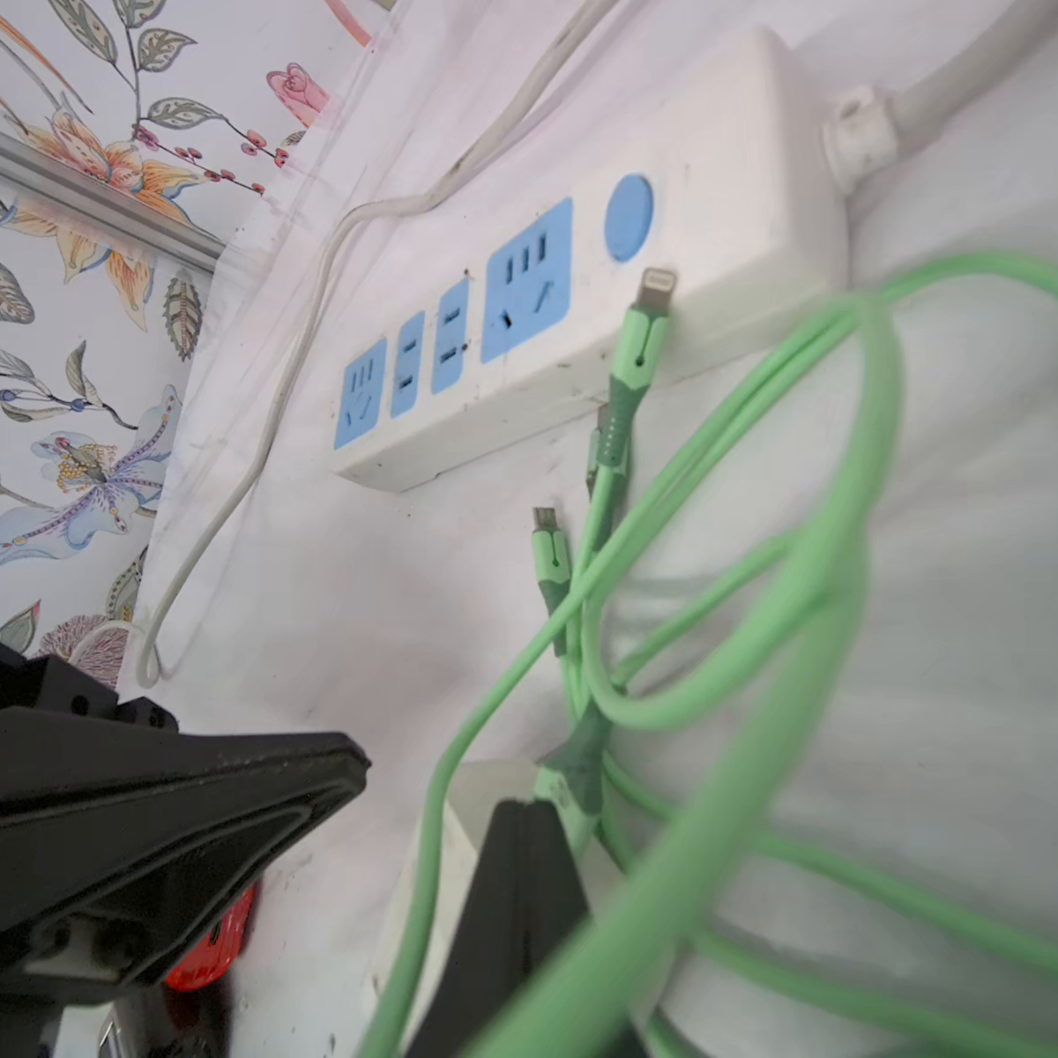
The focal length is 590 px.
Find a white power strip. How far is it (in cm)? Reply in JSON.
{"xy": [705, 196], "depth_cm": 11.2}
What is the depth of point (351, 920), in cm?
19.5
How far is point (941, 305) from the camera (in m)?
0.101
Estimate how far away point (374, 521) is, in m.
0.241
